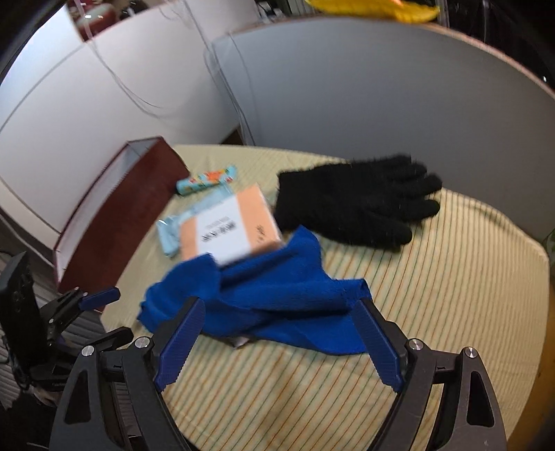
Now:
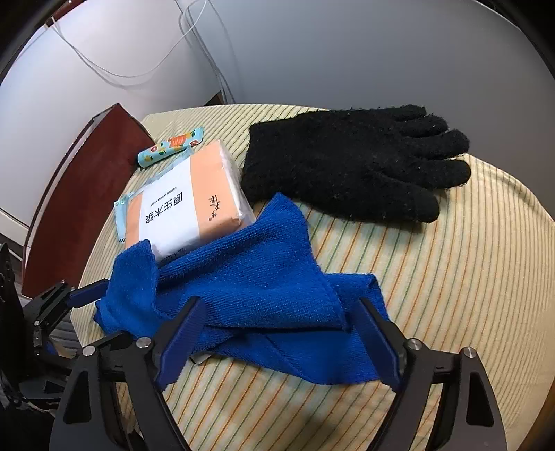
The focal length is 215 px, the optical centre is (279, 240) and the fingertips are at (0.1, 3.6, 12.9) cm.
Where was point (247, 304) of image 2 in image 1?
[279, 298]
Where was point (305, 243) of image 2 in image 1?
[319, 259]
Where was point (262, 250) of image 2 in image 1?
[292, 263]
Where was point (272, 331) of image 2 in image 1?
[296, 317]
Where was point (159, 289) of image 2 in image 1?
[221, 287]
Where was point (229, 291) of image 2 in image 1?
[267, 290]
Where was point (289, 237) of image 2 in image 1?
[308, 255]
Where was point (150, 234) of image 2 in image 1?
[208, 249]
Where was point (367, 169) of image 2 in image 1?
[362, 209]
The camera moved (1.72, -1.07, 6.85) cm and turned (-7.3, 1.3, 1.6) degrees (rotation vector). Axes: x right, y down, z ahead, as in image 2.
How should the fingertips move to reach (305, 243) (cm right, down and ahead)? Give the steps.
Same point in image 1: (319, 259)
Lens distortion: small
Without the rotation = (319, 259) rotated by (7.3, -1.3, -1.6) degrees = (314, 230)
Disparity in y = 230 − 243 = -13 px
Pixels from centre = 230 − 240 = -10 px
Depth = (focal length × move down − pixels from centre × move ahead) / disparity = (215 × (-1.07) − (-10) × 6.85) / (-13) = (-230.05 − (-68.5)) / (-13) = -161.55 / (-13) = 12.4 cm
Right of the camera = (x − centre x) × depth / focal length = (305 − 279) × 12.4 / 215 = 1.5 cm
Down from the camera = (y − centre y) × depth / focal length = (243 − 240) × 12.4 / 215 = 0.2 cm
From the fingertips = (right, down, depth) − fingertips = (1.5, 0.2, 12.4) − (0.1, 3.6, 12.9) = (1.4, -3.4, -0.5) cm
Would closing now pinch that exact spot? no
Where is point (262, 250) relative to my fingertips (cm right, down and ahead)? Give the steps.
Same point in image 1: (292, 263)
Lens distortion: small
Without the rotation = (292, 263) rotated by (7.3, -1.3, -1.6) degrees = (287, 235)
Disparity in x = 287 − 262 = 25 px
Pixels from centre = 287 − 279 = 8 px
Depth = (focal length × move right − pixels from centre × move ahead) / disparity = (215 × 1.72 − 8 × 6.85) / 25 = (369.8 − 54.8) / 25 = 315 / 25 = 12.6 cm
Right of the camera = (x − centre x) × depth / focal length = (262 − 279) × 12.6 / 215 = -1.0 cm
Down from the camera = (y − centre y) × depth / focal length = (250 − 240) × 12.6 / 215 = 0.6 cm
From the fingertips = (right, down, depth) − fingertips = (-1.0, 0.6, 12.6) − (0.1, 3.6, 12.9) = (-1.1, -3.0, -0.3) cm
Would closing now pinch that exact spot? no
